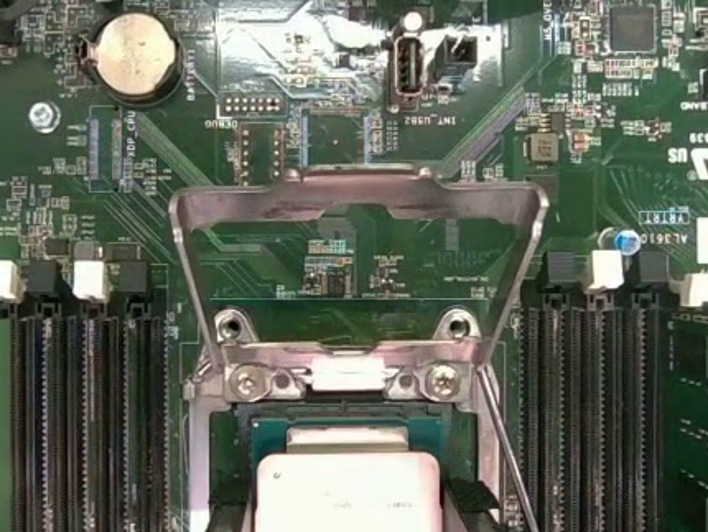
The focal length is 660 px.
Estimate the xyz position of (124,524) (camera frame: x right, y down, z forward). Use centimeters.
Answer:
(-5.7, 6.4, 15.8)

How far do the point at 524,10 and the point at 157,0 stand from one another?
0.09 m

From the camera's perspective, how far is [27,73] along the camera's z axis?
157mm

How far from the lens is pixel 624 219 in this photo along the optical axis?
0.547 feet

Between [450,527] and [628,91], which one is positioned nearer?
[450,527]

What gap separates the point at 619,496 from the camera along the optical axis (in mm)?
164

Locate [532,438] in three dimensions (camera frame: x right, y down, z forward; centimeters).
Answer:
(4.4, 4.2, 16.4)

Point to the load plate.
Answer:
(354, 200)

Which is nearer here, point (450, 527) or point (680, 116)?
point (450, 527)

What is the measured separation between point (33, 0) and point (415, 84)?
0.294ft

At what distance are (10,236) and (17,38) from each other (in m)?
0.05

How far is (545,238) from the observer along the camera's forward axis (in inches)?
6.51

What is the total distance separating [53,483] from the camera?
15.6 cm

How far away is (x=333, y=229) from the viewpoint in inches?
6.37

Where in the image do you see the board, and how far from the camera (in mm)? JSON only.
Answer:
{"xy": [282, 15], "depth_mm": 161}

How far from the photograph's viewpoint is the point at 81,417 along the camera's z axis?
0.512 ft

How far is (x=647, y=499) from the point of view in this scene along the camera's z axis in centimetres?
16.5

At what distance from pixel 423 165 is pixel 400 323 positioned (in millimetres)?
40
